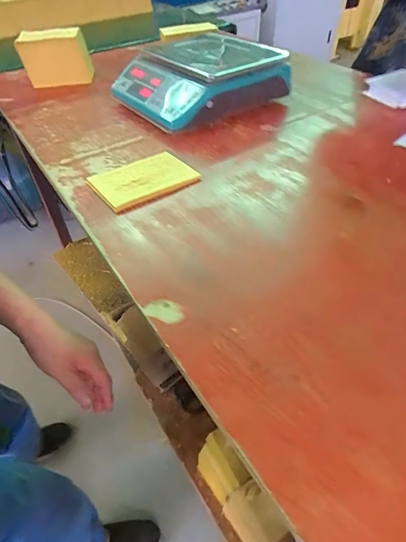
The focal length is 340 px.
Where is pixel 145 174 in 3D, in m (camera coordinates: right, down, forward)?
(-0.099, -0.167, 0.581)

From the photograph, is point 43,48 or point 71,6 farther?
point 71,6

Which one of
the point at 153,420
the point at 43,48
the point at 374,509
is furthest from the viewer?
the point at 153,420

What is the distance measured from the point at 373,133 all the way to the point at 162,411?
80.1cm

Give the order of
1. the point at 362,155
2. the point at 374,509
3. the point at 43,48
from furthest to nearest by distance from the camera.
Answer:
the point at 43,48 → the point at 362,155 → the point at 374,509

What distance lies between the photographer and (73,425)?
3.761 feet

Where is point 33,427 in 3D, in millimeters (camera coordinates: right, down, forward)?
(-478, 440, 950)

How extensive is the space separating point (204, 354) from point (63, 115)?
69.3 cm

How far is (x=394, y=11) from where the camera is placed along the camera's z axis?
2.821ft

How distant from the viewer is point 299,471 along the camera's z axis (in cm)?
26.9

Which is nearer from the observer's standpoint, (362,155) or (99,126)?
(362,155)

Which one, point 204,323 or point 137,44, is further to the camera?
point 137,44

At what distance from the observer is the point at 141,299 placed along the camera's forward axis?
0.400m

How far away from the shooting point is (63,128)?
733 millimetres

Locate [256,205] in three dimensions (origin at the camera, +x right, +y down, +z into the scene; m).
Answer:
(0.084, -0.103, 0.529)

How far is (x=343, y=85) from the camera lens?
2.867ft

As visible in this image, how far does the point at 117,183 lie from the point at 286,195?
0.281m

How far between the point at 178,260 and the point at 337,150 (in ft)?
1.355

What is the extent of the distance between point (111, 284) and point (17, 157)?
0.829 m

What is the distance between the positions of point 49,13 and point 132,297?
1539 millimetres

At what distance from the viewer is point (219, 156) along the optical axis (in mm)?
629

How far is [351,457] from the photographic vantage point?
275mm

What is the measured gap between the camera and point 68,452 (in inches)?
42.82
